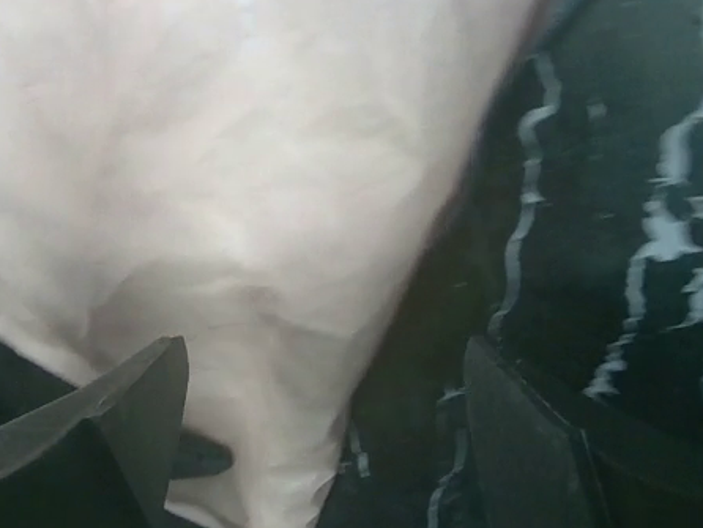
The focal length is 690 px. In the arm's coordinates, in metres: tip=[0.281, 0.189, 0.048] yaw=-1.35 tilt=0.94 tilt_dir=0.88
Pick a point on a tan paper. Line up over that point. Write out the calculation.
Tan paper: pixel (218, 49)
Where the gripper would land: (397, 322)
Error right in the picture ≈ -0.049 m
Error up in the picture ≈ 0.068 m
Picture right, in the arm's axes = (cos(yaw), sin(yaw)) = (cos(-1.35), sin(-1.35)) = (0.219, -0.976)
Picture up, in the arm's axes = (-sin(yaw), cos(yaw)) = (0.976, 0.219)
Move = error right × picture right + error up × picture up = -0.049 × (0.219, -0.976) + 0.068 × (0.976, 0.219) = (0.056, 0.063) m
Target = tip + move = (0.281, 0.189) + (0.056, 0.063) = (0.337, 0.252) m
Distance to move = √(0.056² + 0.063²) = 0.084 m
Already lined up (within 0.02 m)? 0.084 ≥ 0.02, so no
